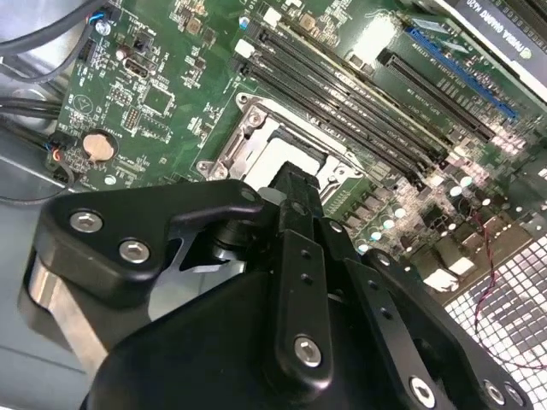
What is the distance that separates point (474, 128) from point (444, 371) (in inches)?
6.92

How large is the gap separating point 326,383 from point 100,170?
0.233 m

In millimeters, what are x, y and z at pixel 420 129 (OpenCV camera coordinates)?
(98, -48, 222)

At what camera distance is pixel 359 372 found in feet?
0.239

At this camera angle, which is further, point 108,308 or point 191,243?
point 191,243

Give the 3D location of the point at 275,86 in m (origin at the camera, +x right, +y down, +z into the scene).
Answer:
(0.002, -0.071, 0.207)

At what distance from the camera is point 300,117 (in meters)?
0.220

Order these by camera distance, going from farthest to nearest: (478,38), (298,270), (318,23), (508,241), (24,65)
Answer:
1. (508,241)
2. (24,65)
3. (318,23)
4. (478,38)
5. (298,270)

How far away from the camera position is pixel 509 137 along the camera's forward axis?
0.747 ft

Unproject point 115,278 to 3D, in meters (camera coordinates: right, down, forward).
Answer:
(-0.031, 0.015, 0.066)

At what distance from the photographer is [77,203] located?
7.5cm

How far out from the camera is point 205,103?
0.711 ft

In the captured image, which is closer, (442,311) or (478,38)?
(442,311)

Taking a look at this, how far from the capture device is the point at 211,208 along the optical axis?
0.099m

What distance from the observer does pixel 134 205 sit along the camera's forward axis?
0.276ft

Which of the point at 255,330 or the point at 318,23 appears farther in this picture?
the point at 318,23

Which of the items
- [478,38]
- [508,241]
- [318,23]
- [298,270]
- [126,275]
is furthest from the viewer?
[508,241]

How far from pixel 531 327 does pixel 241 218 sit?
0.353 metres

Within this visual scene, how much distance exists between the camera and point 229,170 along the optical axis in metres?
0.236

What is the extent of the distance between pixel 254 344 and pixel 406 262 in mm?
243

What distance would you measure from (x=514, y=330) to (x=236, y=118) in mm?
333

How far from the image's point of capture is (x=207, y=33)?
0.194 metres

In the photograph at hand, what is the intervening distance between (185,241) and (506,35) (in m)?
0.143
